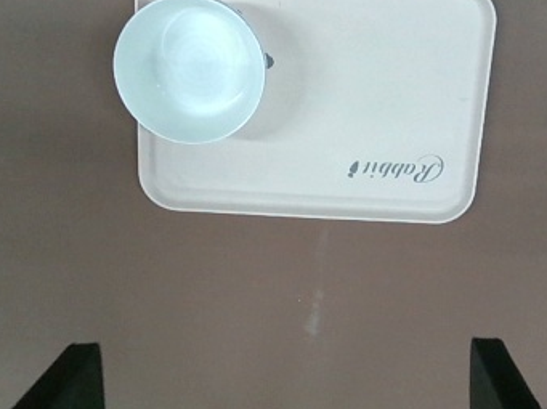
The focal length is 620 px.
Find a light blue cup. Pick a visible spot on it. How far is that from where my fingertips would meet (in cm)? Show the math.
Where the fingertips would meet: at (290, 352), depth ≈ 16.4 cm
Light blue cup: at (190, 69), depth ≈ 52.7 cm
Forward = object depth - fingertip depth = 52.7 - 16.4 = 36.3 cm
Right of the fingertips ≈ -10.7 cm
Down from the fingertips ≈ -10.3 cm
Total distance = sqrt(forward^2 + right^2 + down^2) = sqrt(36.3^2 + (-10.7)^2 + (-10.3)^2) = 39.2 cm
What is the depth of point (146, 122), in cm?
49.5
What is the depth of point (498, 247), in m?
0.593
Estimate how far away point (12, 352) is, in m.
0.618
